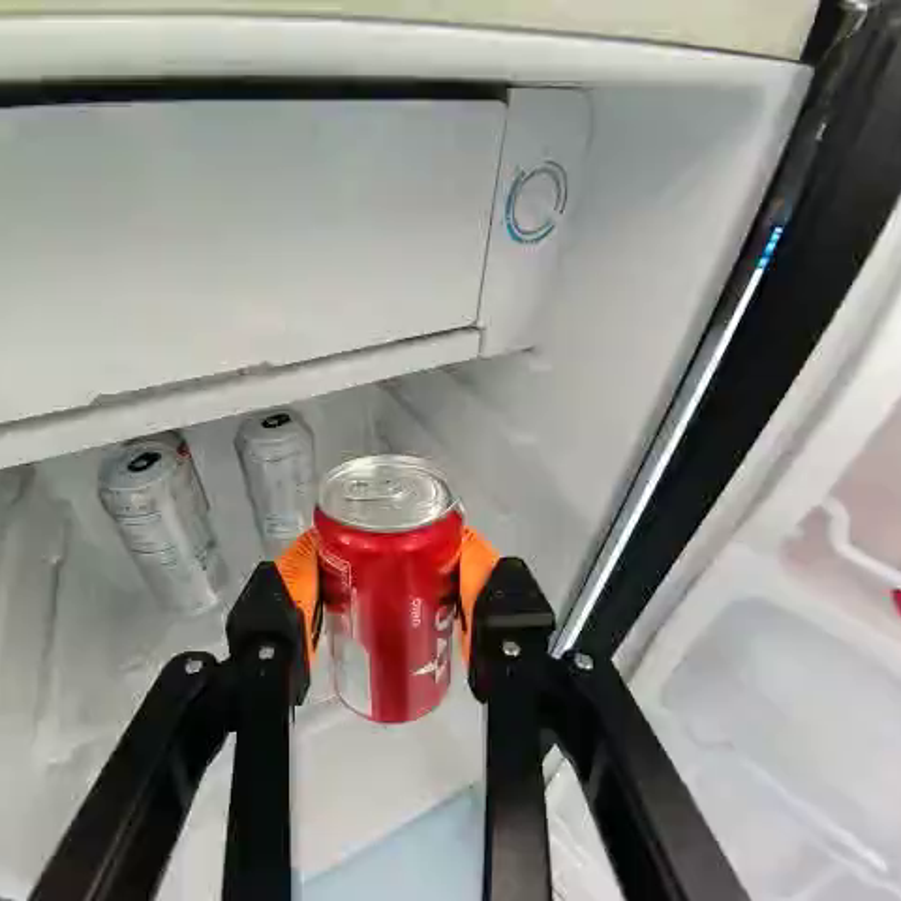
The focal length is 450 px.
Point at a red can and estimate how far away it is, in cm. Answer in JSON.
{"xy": [385, 517], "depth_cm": 16.0}
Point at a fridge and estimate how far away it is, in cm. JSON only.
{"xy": [624, 263], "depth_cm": 22.9}
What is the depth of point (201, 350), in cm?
20.4
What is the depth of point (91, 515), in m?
0.493
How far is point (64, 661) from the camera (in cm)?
38.2
